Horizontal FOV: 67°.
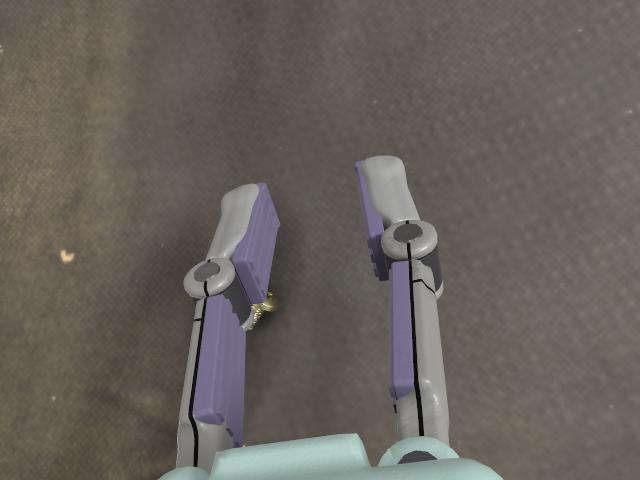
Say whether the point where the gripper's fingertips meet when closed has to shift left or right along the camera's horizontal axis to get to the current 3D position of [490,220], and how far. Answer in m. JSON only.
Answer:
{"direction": "right", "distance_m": 0.064}

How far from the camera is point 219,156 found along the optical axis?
0.198m

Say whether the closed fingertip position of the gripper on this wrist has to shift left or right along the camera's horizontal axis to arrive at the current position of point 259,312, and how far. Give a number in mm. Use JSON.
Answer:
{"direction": "left", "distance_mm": 21}

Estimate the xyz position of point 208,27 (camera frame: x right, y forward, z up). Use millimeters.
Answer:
(-48, 209, 92)

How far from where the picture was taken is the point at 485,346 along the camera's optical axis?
17.0 cm

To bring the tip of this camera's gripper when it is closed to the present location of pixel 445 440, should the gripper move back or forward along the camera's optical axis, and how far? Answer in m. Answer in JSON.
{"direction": "back", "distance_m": 0.059}

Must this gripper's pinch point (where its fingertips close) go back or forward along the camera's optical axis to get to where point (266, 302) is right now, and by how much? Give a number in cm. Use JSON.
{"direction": "forward", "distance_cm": 4.6}

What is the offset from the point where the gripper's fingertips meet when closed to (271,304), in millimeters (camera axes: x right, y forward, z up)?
(-16, 47, -28)

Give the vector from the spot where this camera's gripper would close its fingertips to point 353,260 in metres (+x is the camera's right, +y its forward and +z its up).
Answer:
(0.014, 0.053, -0.012)

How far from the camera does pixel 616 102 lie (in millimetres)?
175

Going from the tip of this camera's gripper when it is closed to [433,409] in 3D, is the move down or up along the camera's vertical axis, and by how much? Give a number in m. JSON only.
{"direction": "down", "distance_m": 0.030}

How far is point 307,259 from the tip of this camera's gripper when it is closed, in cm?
5.8

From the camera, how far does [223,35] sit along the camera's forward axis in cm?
20.7

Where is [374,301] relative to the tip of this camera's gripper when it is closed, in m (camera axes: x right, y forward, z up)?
(0.022, 0.049, -0.027)

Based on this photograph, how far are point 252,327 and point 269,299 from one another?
0.014m

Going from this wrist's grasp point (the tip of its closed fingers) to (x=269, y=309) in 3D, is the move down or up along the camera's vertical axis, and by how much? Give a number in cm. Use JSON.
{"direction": "down", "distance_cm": 3.0}

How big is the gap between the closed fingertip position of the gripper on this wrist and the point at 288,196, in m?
0.064

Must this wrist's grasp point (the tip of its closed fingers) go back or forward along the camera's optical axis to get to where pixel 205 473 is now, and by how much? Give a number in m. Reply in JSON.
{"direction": "back", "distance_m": 0.060}
